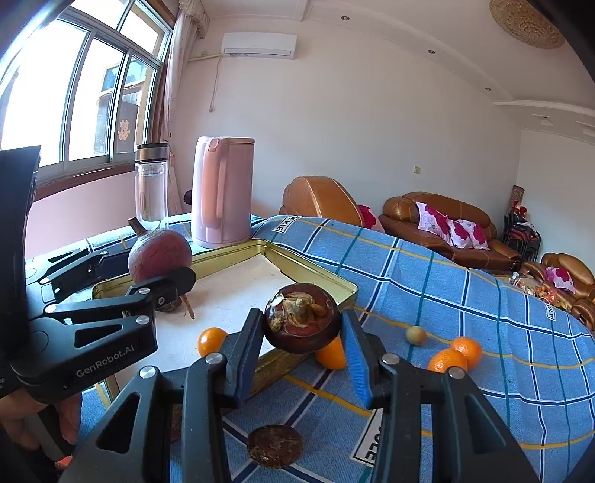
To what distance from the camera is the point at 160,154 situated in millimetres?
306

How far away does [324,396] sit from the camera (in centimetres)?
17.9

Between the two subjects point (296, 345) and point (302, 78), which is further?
point (302, 78)

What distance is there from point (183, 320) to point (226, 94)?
2531mm

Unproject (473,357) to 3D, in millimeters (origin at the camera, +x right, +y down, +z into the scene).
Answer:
(201, 118, 188)

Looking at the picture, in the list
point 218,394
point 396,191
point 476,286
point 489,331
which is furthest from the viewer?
point 396,191

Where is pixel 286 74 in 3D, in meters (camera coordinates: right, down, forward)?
(-0.147, -1.944, 1.876)

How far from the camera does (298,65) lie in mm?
1840

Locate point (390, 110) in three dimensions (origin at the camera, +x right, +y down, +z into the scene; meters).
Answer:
(1.062, -1.709, 2.135)

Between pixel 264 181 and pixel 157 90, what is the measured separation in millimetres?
1546

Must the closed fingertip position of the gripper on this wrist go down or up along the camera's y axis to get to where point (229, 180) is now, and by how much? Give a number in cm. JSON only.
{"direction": "up", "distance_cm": 17.6}

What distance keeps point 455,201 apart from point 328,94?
207.7cm

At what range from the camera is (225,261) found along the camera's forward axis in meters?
0.34

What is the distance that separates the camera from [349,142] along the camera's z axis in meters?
2.28

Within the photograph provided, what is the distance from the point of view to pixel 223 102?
193.5 cm

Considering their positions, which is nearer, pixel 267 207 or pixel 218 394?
pixel 218 394

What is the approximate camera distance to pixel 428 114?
216.1 centimetres

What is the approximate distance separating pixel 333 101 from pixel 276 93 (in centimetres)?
63.0

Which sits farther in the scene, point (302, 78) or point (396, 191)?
point (396, 191)

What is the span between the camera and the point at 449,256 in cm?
187.7

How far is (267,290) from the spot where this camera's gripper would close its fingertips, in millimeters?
197

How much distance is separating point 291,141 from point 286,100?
18.97 inches

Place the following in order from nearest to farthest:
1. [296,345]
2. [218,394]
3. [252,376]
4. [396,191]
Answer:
1. [218,394]
2. [252,376]
3. [296,345]
4. [396,191]

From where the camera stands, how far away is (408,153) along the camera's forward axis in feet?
7.76

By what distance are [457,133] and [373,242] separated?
3224 millimetres

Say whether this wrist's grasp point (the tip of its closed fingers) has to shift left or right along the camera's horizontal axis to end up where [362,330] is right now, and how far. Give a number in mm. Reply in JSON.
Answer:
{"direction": "right", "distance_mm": 26}

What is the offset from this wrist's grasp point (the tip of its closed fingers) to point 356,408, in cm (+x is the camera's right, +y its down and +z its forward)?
(4.9, 10.1, 3.8)
